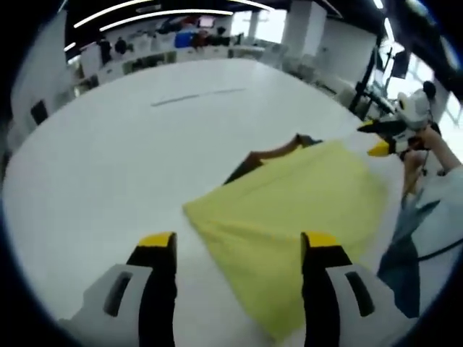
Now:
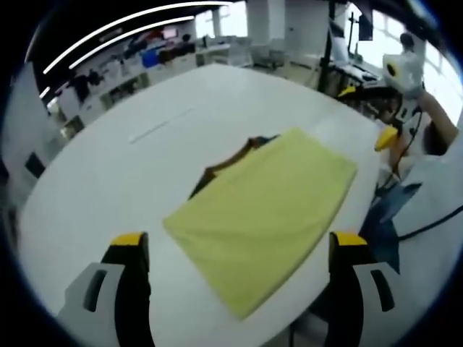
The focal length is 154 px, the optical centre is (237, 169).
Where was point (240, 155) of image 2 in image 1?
[288, 148]
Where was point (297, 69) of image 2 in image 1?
[321, 90]
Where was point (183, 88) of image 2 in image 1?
[218, 71]
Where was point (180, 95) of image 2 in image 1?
[215, 76]
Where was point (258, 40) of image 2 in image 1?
[292, 51]
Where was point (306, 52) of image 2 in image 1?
[336, 75]
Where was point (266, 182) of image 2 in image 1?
[316, 185]
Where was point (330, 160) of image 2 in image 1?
[368, 179]
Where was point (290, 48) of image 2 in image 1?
[320, 68]
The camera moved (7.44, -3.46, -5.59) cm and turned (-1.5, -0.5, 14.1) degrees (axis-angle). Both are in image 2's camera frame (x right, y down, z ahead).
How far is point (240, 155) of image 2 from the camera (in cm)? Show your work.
Match in image 1: (288, 148)
Lens distortion: small
Without the rotation = (288, 148) rotated by (1.5, 0.5, -14.1) degrees = (283, 132)
Shift in x = 283 − 240 = 43 px
Pixels from centre = 283 − 237 = 46 px
Depth = (focal length × move right − pixels from centre × move ahead) / shift = (154 × 7.44 − 46 × (-5.59)) / 43 = (1145.76 − (-257.14)) / 43 = 1402.9 / 43 = 32.6 cm
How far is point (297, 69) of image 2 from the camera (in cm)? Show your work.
Match in image 1: (321, 90)
Lens distortion: too large to triangulate
Depth by eye ≈ 338.4 cm
